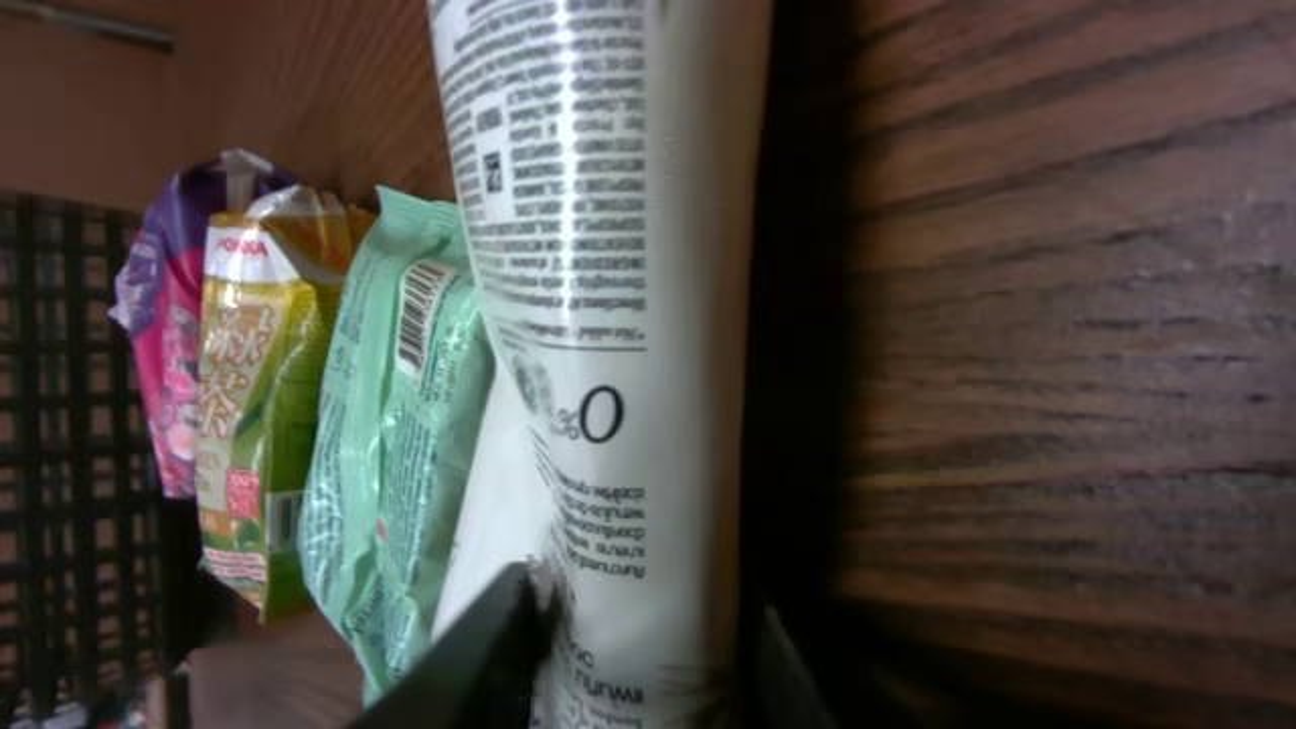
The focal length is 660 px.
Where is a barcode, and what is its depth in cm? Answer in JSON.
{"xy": [426, 276], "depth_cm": 14.8}
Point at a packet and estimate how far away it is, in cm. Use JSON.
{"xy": [412, 365], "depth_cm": 15.1}
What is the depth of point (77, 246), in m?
0.451
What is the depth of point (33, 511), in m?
0.422
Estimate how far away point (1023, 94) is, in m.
0.070
